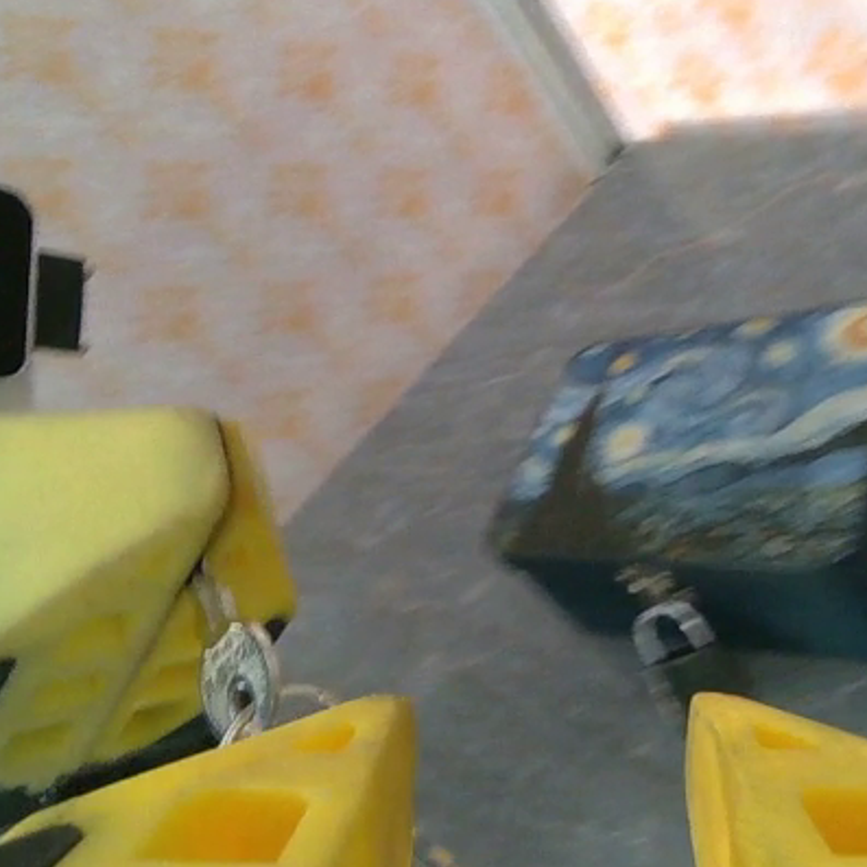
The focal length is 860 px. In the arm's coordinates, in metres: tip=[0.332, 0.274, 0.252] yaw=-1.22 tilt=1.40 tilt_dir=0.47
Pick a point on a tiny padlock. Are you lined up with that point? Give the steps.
Tiny padlock: at (684, 660)
Going straight down, the gripper lands: below the picture
Gap right in the picture: about -0.067 m
Gap up in the picture: about 0.159 m
Picture right, in the arm's axes = (cos(yaw), sin(yaw)) = (cos(-1.22), sin(-1.22)) = (0.344, -0.939)
Picture up, in the arm's axes = (-sin(yaw), cos(yaw)) = (0.939, 0.344)
Move = gap right * picture right + gap up * picture up = -0.067 * (0.344, -0.939) + 0.159 * (0.939, 0.344) = (0.126, 0.118) m
Target = tip + move = (0.332, 0.274) + (0.126, 0.118) = (0.458, 0.392) m
Length of the move = sqrt(0.126^2 + 0.118^2) = 0.173 m
Lined up (within 0.02 m)? 0.173 >= 0.02, so no
